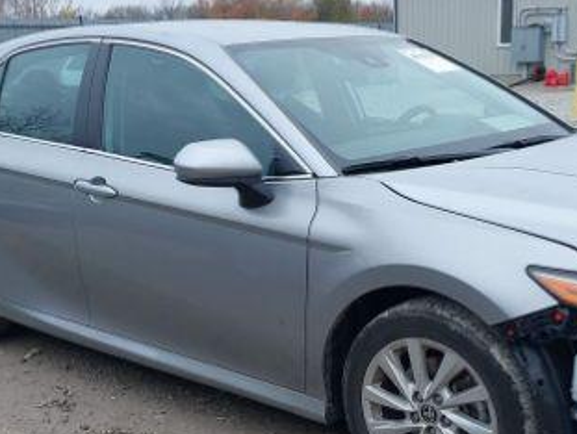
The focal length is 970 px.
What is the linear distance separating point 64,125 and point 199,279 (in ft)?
3.98

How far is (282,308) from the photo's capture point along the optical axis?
11.9ft

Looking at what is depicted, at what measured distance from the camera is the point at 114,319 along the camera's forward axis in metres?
4.41

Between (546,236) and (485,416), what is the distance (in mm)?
628

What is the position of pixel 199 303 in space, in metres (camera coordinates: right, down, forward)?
(-0.36, 0.35, 3.94)

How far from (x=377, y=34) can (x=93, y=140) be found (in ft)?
4.82

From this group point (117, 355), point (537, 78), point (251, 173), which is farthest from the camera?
point (537, 78)

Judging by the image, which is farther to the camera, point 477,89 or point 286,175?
point 477,89

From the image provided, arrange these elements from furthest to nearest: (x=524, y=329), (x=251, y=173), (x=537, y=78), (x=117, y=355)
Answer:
(x=537, y=78)
(x=117, y=355)
(x=251, y=173)
(x=524, y=329)

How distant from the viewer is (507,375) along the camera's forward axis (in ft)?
9.80

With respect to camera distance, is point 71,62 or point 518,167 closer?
point 518,167

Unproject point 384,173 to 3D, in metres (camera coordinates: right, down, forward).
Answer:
(0.35, -0.16, 3.57)

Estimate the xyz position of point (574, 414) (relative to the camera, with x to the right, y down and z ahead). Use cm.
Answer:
(88, 61, 290)

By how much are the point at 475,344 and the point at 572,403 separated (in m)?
0.36

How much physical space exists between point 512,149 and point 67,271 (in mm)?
2099

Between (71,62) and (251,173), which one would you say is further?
(71,62)

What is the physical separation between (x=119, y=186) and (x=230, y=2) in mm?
38484

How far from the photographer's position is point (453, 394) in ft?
10.5

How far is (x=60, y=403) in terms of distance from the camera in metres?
4.63

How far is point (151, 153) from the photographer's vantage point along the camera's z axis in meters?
4.21

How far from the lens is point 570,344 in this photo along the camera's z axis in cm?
299

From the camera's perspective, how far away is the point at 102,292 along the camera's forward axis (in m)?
4.41

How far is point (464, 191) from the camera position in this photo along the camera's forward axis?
10.9 feet
